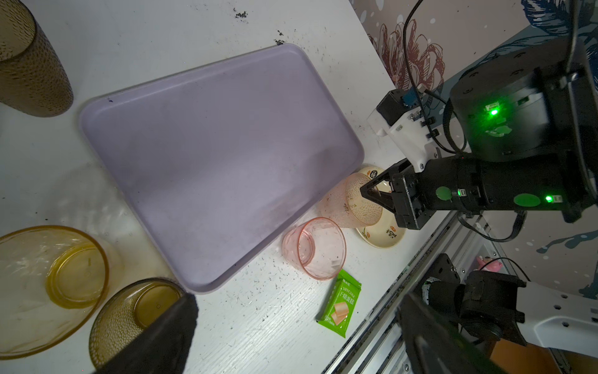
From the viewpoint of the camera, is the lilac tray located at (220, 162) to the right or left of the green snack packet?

left

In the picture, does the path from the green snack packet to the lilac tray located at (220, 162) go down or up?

up

